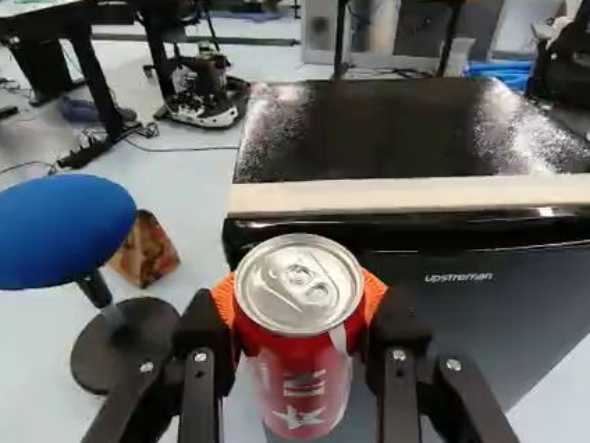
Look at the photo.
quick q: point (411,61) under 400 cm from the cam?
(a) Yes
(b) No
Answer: (a) Yes
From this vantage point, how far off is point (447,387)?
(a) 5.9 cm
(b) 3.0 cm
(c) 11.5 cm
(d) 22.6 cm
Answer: (c) 11.5 cm
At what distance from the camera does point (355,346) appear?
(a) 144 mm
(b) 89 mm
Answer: (a) 144 mm
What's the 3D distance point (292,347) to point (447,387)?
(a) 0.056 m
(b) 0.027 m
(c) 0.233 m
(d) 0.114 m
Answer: (a) 0.056 m
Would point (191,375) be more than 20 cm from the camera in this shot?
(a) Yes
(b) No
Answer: (b) No
